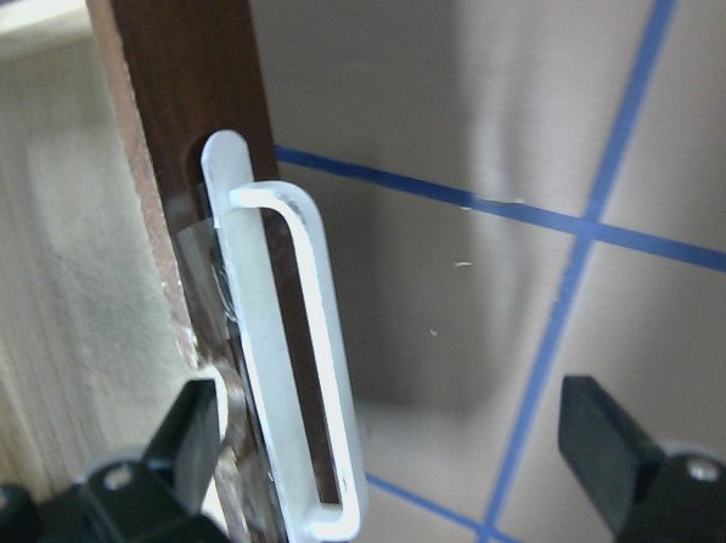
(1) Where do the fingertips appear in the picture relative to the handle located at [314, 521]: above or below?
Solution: Above
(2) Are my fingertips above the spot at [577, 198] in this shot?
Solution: No
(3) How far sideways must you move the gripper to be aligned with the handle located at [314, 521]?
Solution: Left by 2.7 centimetres
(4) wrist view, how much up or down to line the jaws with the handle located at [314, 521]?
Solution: Down by 9.7 centimetres
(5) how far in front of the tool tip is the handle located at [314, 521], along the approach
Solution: 7.0 centimetres
